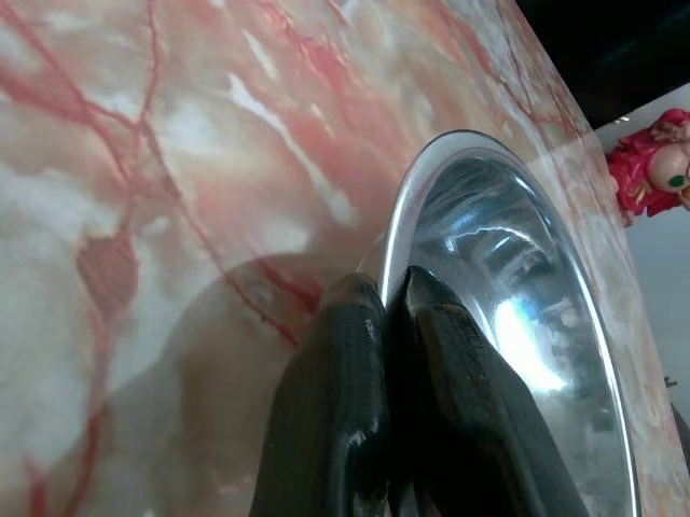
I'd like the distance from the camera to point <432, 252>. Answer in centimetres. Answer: About 17.5 centimetres
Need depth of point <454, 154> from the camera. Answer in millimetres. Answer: About 134 millimetres
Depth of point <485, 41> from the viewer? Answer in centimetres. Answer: About 45.3 centimetres
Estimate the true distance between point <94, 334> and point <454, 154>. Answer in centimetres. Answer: About 10.9 centimetres
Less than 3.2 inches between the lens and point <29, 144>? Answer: No
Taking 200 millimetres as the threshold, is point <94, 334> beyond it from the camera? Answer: No
